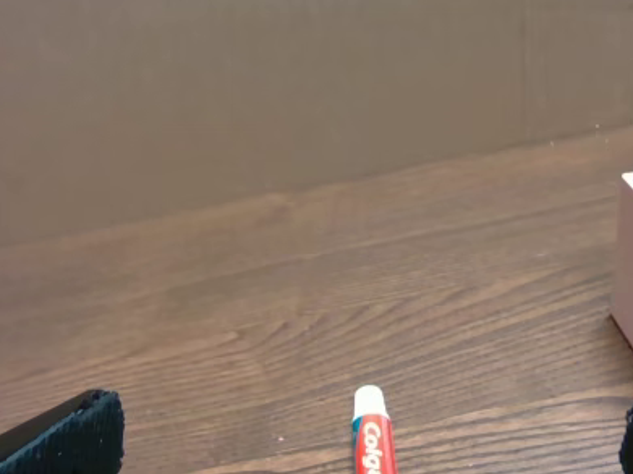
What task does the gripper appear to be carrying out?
Possibly picking up a toothpaste tube
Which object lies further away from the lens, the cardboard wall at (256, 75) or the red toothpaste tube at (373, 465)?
the cardboard wall
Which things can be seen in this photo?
Toothpaste tube, wood-grain surface, brown backdrop, gripper tips, pale box-like object
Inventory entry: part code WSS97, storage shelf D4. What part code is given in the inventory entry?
WSS97
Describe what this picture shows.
A red Colgate tube with a white cap lies on a brown wood-grain surface in front of a plain brown backdrop, with dark gripper tips at the lower edges and part of a pale box-like object at the right.
